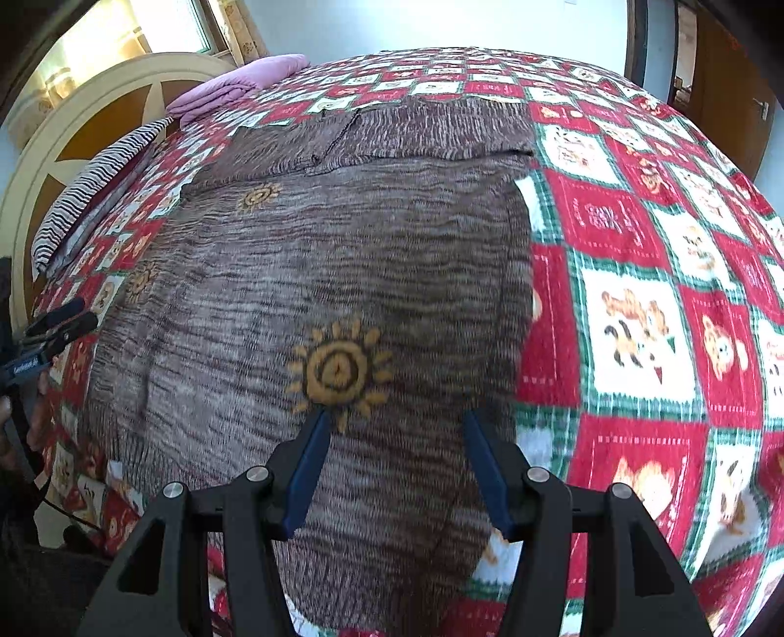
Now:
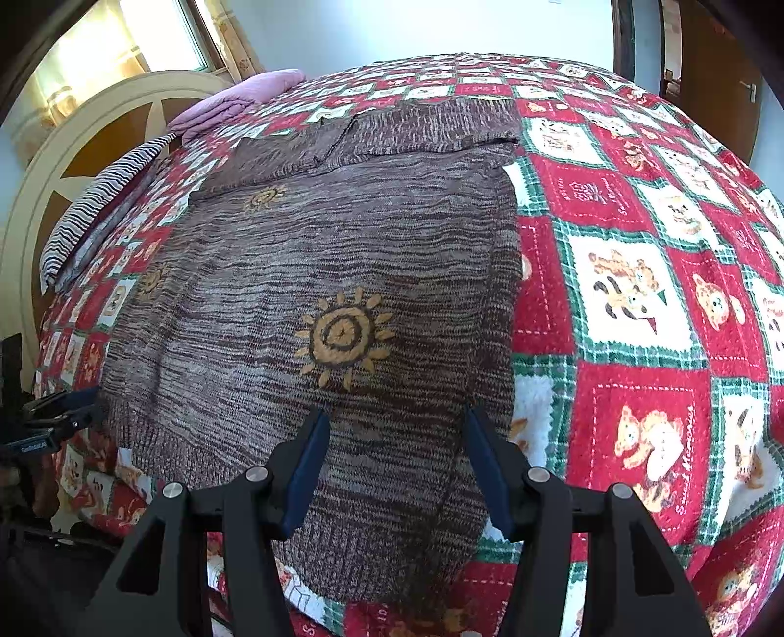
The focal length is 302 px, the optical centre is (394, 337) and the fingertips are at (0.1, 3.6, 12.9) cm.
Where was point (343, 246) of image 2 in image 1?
[340, 266]
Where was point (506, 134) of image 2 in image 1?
[521, 146]
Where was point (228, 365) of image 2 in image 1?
[217, 390]
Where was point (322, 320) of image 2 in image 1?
[316, 354]
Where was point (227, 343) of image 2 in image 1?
[216, 365]
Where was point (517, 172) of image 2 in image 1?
[531, 190]
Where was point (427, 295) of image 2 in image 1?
[430, 333]
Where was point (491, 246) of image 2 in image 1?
[501, 280]
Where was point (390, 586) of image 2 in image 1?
[382, 617]
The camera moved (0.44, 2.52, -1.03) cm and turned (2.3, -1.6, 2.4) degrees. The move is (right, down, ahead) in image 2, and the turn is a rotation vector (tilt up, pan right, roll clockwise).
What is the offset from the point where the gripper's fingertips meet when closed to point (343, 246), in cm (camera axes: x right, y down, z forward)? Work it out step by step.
Same point in image 1: (340, 266)
Lens distortion: small
Corrected for the turn = (340, 266) rotated by (-2.3, 1.6, -2.4) degrees = (346, 281)
Disparity in y = 281 − 246 = 35 px
Pixels from centre = 281 − 337 = -56 px
Depth = (focal length × move down − pixels from centre × move ahead) ÷ disparity = (302 × 2.52 − (-56) × (-1.03)) ÷ 35 = (761.04 − 57.68) ÷ 35 = 703.36 ÷ 35 = 20.1 cm
Right of the camera ≈ -3.6 cm
Down from the camera ≈ -6.3 cm
Offset = (right, down, depth) − fingertips = (-3.6, -6.3, 20.1) − (0.1, 3.6, 12.9) = (-3.7, -9.9, 7.2) cm
If I closed now, would that point be between the fingertips? no
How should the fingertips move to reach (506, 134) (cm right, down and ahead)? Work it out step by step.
Same point in image 1: (521, 146)
Lens distortion: too large to triangulate
Estimated depth ≈ 20.4 cm
Right of the camera ≈ 9.7 cm
Down from the camera ≈ -17.4 cm
Offset = (right, down, depth) − fingertips = (9.7, -17.4, 20.4) − (0.1, 3.6, 12.9) = (9.6, -21.0, 7.5) cm
If I closed now, would that point be between the fingertips? no
